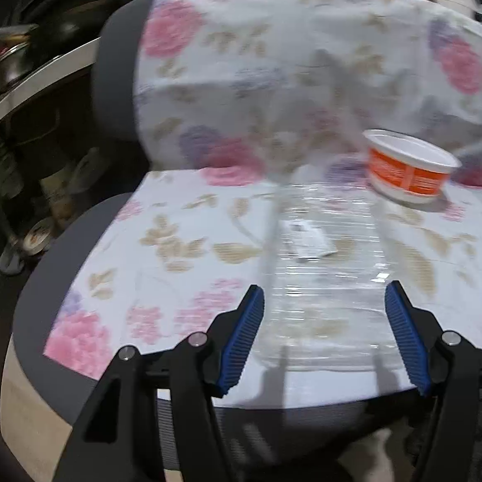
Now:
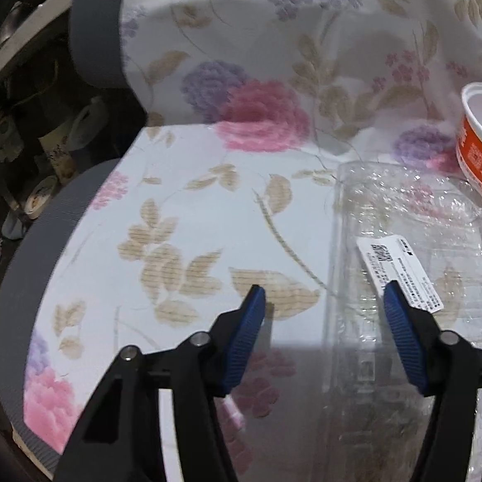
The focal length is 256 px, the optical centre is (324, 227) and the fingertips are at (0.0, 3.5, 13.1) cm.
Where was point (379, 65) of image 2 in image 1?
[303, 120]
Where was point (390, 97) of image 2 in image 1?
[315, 141]
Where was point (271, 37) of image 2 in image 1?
[234, 109]
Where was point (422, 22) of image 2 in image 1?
[330, 86]
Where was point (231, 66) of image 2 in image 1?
[210, 129]
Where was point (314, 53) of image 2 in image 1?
[261, 118]
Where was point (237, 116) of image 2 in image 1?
[215, 163]
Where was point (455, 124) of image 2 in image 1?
[367, 152]
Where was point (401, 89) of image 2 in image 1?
[322, 135]
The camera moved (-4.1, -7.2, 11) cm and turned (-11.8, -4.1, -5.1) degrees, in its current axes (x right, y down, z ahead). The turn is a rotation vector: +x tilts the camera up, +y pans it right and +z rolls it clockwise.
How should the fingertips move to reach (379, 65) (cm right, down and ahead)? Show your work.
In image 1: (303, 120)
Lens distortion: too large to triangulate
Depth by eye ≈ 20.3 cm
Right of the camera ≈ 5.2 cm
Down from the camera ≈ -15.4 cm
Offset = (right, down, depth) − fingertips = (5.2, -15.4, 20.3) − (0.0, 3.5, 13.1) = (5.2, -18.9, 7.2) cm
Would the fingertips close on that exact spot? no
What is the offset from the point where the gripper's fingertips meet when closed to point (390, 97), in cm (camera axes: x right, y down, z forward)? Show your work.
In image 1: (315, 141)
Lens distortion: too large to triangulate
Depth by eye ≈ 23.4 cm
Right of the camera ≈ 6.9 cm
Down from the camera ≈ -13.5 cm
Offset = (right, down, depth) − fingertips = (6.9, -13.5, 23.4) − (0.0, 3.5, 13.1) = (6.9, -17.0, 10.3) cm
Would the fingertips close on that exact spot? no
